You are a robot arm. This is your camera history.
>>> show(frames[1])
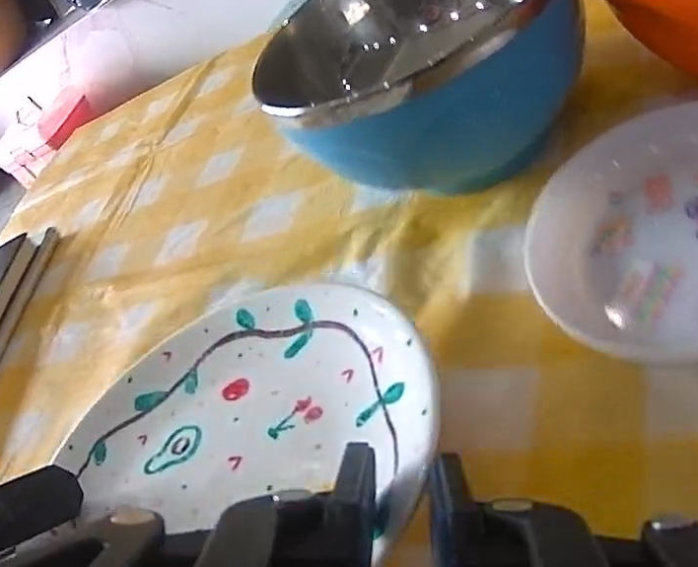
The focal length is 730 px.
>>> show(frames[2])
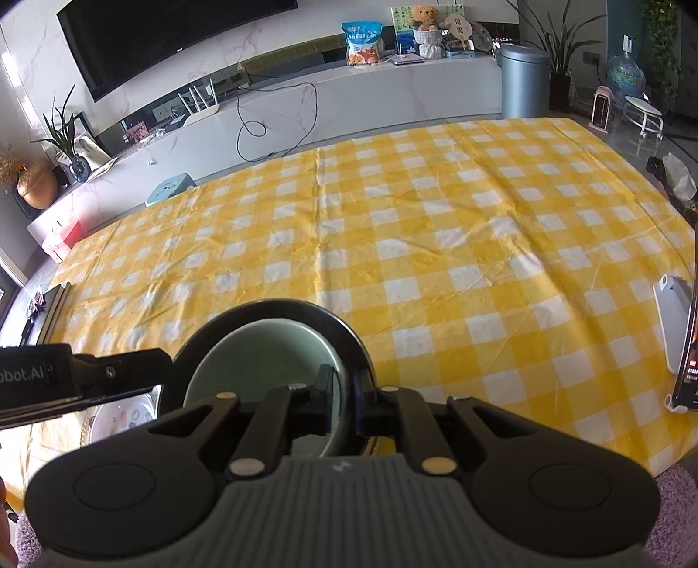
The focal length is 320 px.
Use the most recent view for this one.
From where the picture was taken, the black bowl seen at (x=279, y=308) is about 18 centimeters away.
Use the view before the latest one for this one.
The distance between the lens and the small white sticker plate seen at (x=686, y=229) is 21 centimeters.
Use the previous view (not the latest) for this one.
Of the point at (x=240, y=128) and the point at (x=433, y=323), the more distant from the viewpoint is the point at (x=240, y=128).
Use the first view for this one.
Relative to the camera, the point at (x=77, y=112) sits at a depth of 190 centimeters.
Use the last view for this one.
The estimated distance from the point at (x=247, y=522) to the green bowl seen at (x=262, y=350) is 13 centimeters.
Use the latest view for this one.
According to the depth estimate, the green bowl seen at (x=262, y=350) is 17 centimeters from the camera.
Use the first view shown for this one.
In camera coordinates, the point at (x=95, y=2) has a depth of 181 centimeters.
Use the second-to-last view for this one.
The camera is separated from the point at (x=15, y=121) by 213 centimeters.
